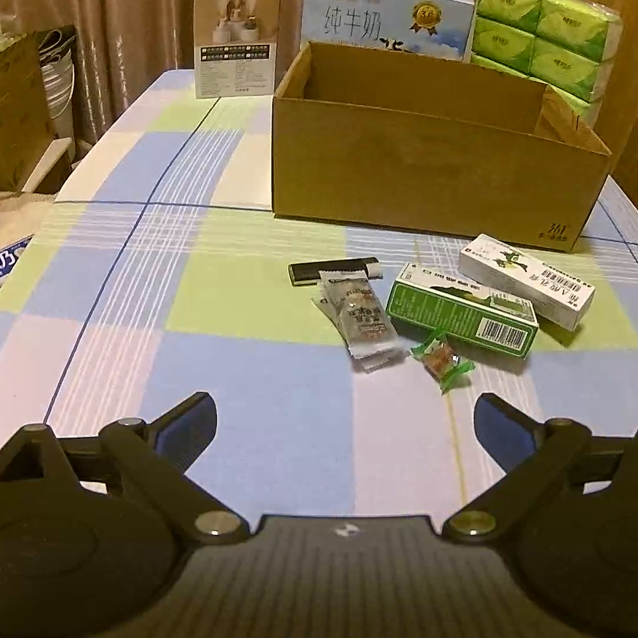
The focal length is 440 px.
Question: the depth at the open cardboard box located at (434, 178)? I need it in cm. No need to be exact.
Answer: 39 centimetres

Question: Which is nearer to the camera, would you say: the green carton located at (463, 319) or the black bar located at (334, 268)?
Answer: The green carton

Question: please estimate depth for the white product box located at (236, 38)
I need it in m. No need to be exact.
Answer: 0.57 metres

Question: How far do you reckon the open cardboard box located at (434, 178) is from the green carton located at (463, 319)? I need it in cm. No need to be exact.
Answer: 15 centimetres

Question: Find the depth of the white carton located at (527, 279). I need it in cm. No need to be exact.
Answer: 35 centimetres

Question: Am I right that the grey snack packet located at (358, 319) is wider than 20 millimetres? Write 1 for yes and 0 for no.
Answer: 1

